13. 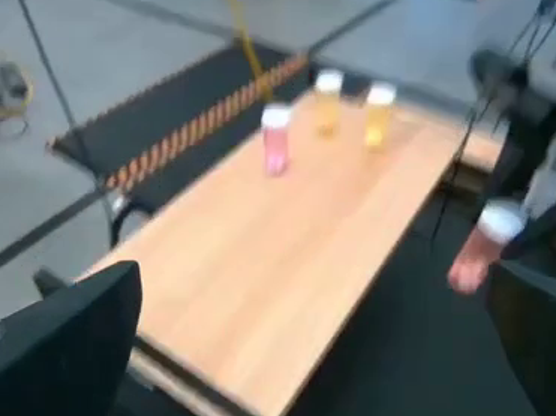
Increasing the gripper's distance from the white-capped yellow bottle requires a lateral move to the left.
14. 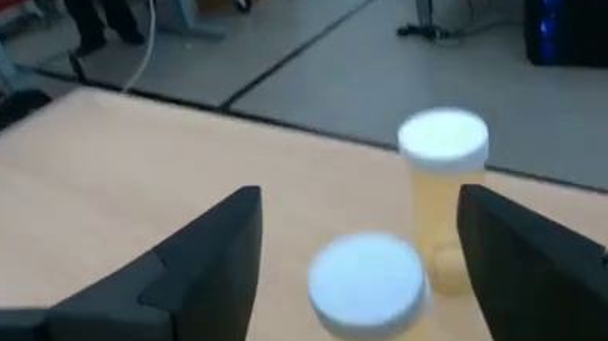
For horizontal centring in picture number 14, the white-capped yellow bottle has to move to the left.
